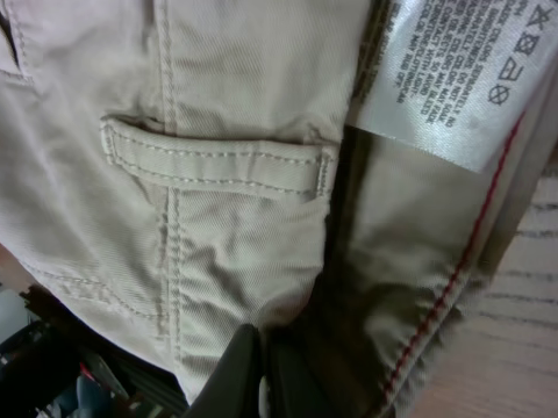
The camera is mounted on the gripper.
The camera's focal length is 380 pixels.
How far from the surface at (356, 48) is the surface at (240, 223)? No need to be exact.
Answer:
5 cm
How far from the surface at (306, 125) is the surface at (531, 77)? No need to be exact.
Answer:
4 cm
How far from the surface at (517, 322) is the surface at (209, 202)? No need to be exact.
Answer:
10 cm
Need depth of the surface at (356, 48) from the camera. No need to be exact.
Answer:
8 cm
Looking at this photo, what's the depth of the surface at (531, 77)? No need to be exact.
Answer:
7 cm
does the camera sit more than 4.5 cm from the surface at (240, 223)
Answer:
yes
